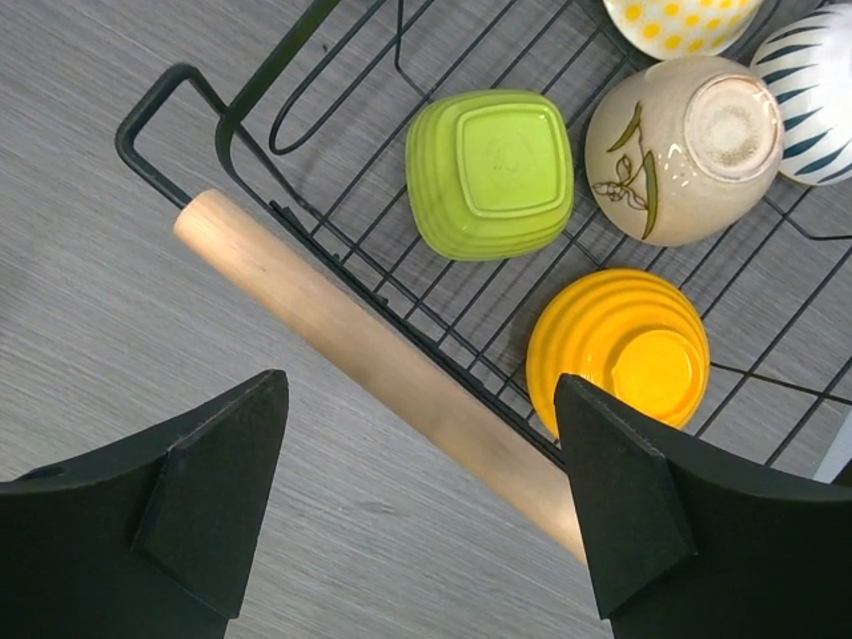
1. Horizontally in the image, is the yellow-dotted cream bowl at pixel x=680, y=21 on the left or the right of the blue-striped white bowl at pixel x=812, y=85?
Left.
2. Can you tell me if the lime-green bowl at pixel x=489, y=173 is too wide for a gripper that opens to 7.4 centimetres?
Yes.
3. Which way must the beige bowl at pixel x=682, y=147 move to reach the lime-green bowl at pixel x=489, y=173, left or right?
Left.
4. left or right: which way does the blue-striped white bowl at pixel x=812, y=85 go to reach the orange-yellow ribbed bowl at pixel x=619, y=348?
Left.
